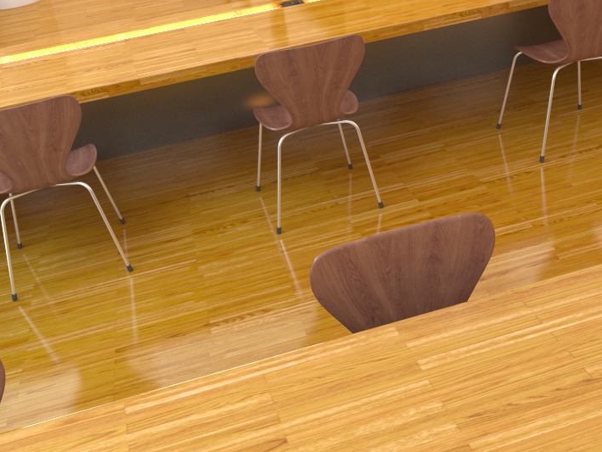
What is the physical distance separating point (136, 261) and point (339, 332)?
0.89 metres

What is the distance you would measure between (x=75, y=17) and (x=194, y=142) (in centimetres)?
141

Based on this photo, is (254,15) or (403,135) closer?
(254,15)

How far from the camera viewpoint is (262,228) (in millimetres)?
2869

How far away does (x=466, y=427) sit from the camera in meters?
1.16

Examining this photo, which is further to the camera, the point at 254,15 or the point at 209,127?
the point at 209,127

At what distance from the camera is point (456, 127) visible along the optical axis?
340 cm

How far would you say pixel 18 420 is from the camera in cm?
215

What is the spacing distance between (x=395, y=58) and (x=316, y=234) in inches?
52.6

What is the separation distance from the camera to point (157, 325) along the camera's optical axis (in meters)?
2.44

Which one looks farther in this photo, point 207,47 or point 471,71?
point 471,71

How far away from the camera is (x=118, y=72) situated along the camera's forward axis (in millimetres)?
2762

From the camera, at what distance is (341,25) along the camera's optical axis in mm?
2923

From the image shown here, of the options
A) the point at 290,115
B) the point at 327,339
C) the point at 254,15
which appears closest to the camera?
the point at 327,339

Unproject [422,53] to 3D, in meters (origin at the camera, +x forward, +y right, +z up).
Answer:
(3.75, 0.61, 0.87)

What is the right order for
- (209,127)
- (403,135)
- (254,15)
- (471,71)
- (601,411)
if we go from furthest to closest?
(471,71), (209,127), (403,135), (254,15), (601,411)

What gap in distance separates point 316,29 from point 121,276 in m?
1.20

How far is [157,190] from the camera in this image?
324cm

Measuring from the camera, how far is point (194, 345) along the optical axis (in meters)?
2.33

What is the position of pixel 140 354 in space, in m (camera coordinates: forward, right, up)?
(2.33, -0.50, -0.40)

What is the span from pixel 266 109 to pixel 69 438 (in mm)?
1826

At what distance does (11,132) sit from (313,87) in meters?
1.00

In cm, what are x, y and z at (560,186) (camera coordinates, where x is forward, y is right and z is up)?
(286, 99, 15)
